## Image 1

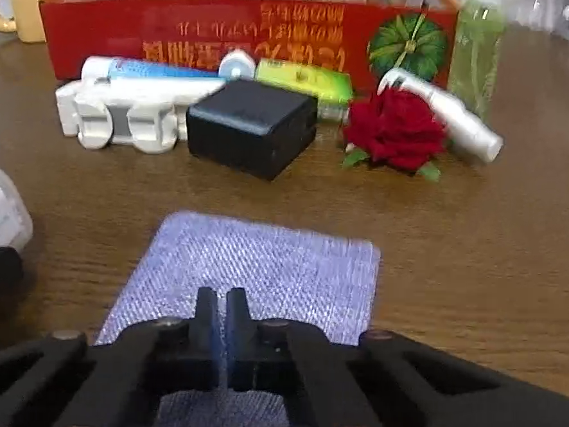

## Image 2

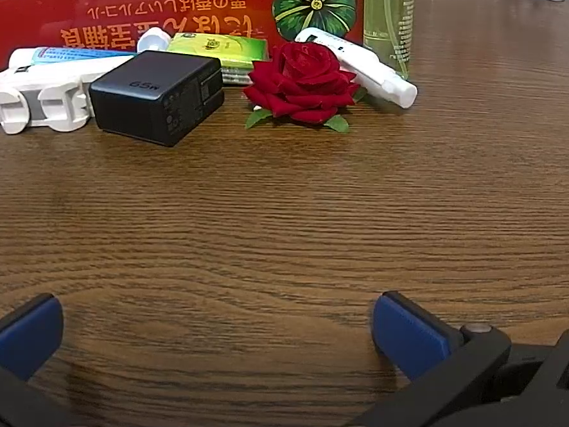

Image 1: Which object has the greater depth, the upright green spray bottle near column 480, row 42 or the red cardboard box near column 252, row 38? the red cardboard box
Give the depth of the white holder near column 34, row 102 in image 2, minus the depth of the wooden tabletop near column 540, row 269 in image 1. 3.6in
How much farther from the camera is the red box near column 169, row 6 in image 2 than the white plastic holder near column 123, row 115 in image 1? 1.7in
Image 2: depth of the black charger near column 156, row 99 9.3in
